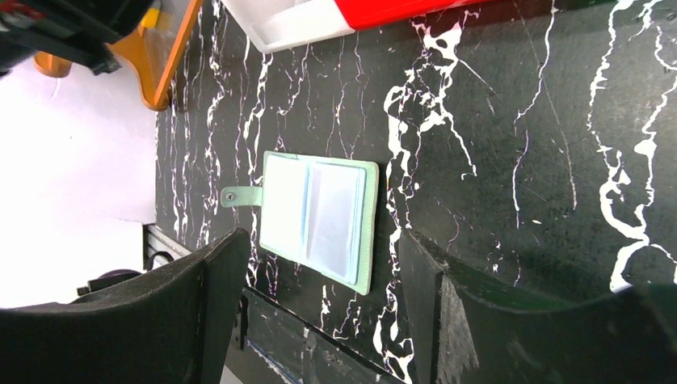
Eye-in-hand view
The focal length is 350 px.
how far apart the point at 510,157 and the point at 375,215
(in millimetres) Roughly is fine. Digits only. -> 109
For the log: distance between the point at 568,232 and the point at 73,67 (millimetres)? Roughly is fine. Digits only. -> 738
Find the distance between the point at 304,276 and the camera. (in millimetres) Roughly is fine. Digits only. -> 340
How far is the point at 73,67 from where the picture was taken (millimetres)? Roughly is fine. Digits only. -> 591
Estimate depth: the point at 510,157. (in millimetres) Roughly is fine. Digits only. -> 198
Where along the depth axis is the point at 375,215, counting from the camera (millimetres)? Roughly is fine. Digits only. -> 272
